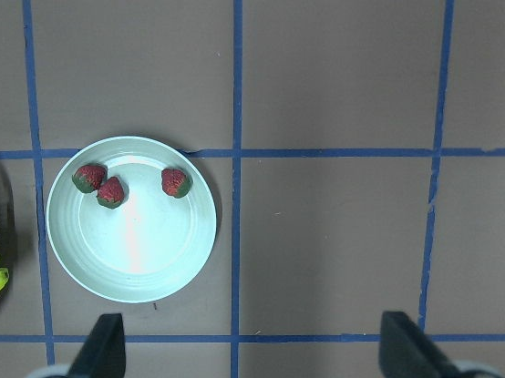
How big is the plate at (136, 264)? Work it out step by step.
Real size ≈ 20.0 cm
Edges: (70, 158), (191, 280)
Size in pixels = √((191 − 70)² + (280 − 158)²) = 172 px
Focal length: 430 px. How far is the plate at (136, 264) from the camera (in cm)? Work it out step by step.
Depth = focal length × real size ÷ size in pixels = 430 × 20.0 ÷ 172 = 50.0 cm
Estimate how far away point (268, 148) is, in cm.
50.9
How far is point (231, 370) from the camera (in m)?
0.558
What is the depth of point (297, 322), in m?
0.547
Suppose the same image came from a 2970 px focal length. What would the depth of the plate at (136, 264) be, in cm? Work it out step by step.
Depth = focal length × real size ÷ size in pixels = 2970 × 20.0 ÷ 172 = 345.3 cm
